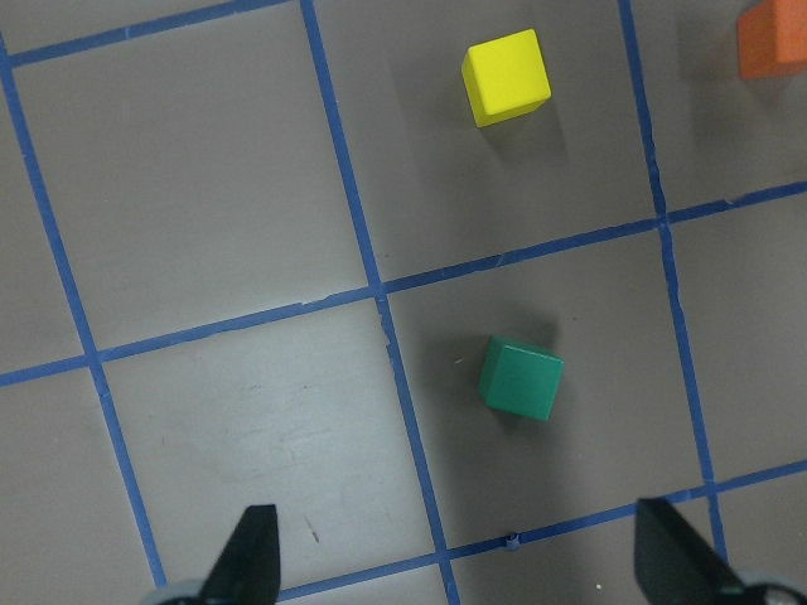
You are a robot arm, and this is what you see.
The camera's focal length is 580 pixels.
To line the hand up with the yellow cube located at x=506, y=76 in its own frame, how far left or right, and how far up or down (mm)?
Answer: 56 mm right, then 190 mm up
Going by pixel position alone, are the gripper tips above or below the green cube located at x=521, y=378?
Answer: below
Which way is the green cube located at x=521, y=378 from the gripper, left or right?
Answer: right
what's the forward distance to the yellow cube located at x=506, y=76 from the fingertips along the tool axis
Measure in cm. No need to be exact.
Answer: roughly 28 cm
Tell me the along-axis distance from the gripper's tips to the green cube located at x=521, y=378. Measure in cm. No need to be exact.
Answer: roughly 28 cm
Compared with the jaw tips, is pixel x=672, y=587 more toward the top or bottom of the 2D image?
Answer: bottom
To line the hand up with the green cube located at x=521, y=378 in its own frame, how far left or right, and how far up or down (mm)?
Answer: 72 mm right, then 30 mm down
